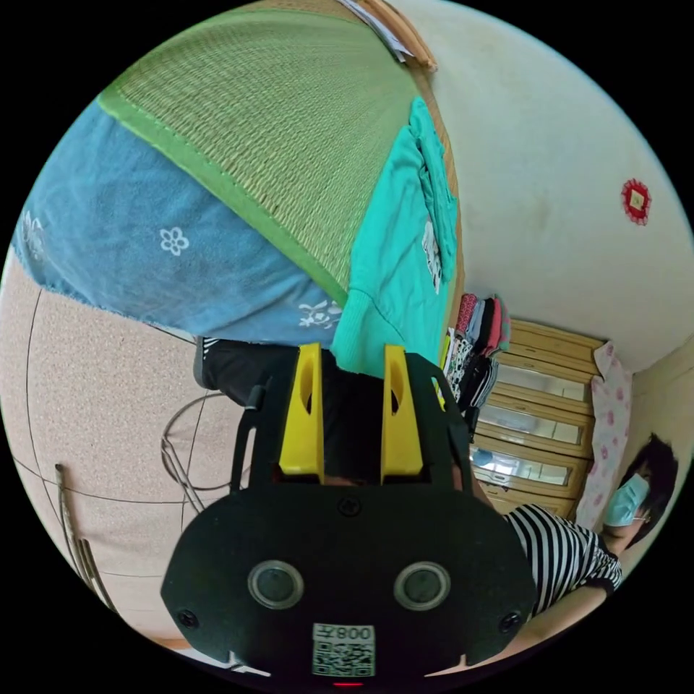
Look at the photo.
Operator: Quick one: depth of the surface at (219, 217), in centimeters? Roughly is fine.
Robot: 9
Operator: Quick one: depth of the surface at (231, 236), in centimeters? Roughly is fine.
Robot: 11
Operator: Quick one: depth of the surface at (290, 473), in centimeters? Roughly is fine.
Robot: 6
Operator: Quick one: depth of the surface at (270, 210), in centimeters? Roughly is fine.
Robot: 10
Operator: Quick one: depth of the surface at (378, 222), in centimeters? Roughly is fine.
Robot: 18
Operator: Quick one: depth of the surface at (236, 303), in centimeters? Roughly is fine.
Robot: 17
